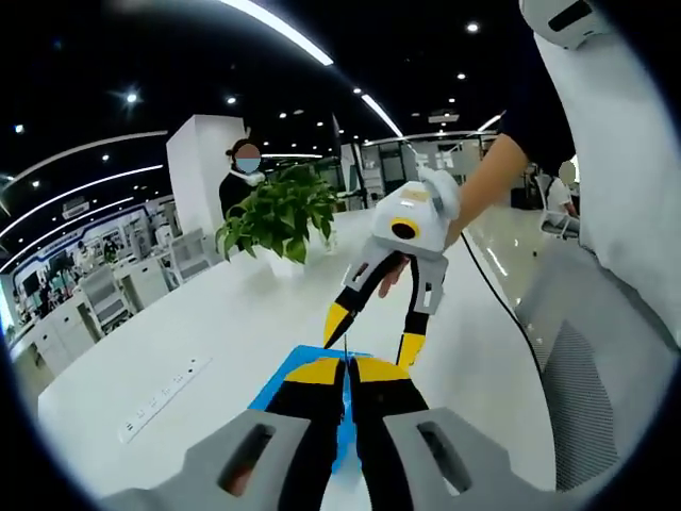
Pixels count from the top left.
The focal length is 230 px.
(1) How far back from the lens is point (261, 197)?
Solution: Roughly 64.2 centimeters
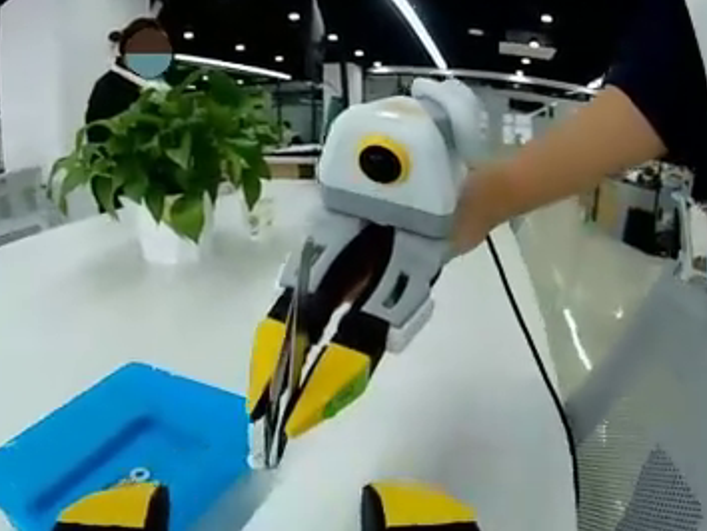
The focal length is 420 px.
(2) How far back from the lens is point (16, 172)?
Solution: Roughly 189.4 centimeters
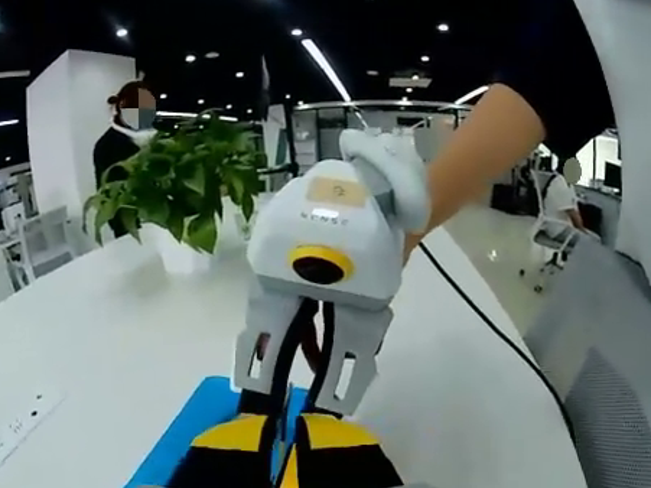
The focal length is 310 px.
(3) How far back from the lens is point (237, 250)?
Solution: Roughly 73.9 centimeters
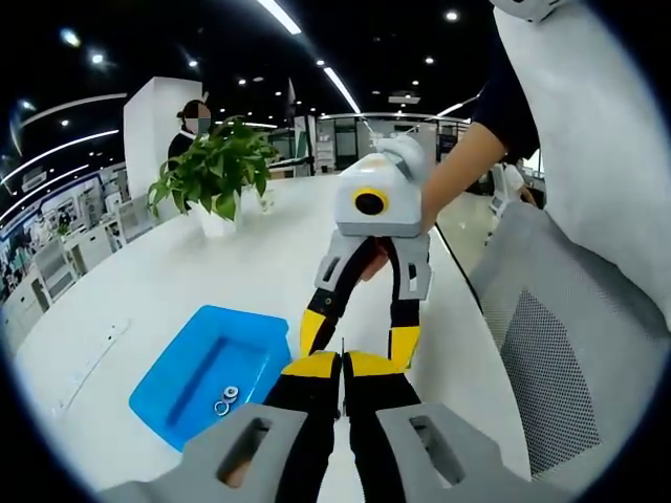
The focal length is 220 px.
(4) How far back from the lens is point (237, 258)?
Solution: Roughly 45.8 centimeters
